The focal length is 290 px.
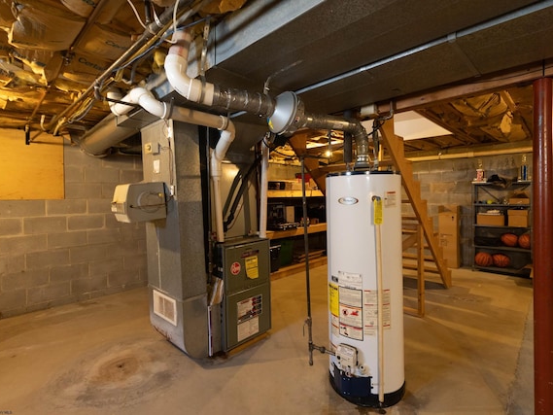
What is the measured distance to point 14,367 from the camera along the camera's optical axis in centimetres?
228

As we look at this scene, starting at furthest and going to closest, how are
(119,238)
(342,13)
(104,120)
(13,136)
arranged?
(119,238) > (13,136) > (104,120) > (342,13)

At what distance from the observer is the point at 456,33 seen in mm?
1277

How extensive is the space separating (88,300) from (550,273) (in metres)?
4.48

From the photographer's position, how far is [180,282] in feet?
7.30

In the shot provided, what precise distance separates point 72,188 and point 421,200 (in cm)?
411

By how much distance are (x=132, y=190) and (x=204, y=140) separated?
2.33ft

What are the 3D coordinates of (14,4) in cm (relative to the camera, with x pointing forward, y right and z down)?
(126, -112, -87)

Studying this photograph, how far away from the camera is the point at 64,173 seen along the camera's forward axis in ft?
11.9

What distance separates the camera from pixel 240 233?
2.75 metres

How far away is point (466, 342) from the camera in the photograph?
8.23 feet

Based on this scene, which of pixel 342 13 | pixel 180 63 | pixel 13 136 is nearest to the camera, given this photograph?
pixel 342 13

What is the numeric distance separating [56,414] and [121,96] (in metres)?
2.16

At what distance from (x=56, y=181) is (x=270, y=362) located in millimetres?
3290

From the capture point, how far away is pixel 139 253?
13.7 ft

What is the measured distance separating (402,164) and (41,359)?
11.5 feet

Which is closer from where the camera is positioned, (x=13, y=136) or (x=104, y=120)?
(x=104, y=120)

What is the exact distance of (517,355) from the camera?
89.8 inches

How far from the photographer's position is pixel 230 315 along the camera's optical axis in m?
2.39

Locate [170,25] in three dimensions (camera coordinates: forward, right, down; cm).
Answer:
(121, -44, -75)

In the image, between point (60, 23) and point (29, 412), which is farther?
point (29, 412)

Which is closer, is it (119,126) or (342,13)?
(342,13)

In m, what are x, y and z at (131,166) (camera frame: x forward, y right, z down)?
(4.15, -2.05, -0.58)
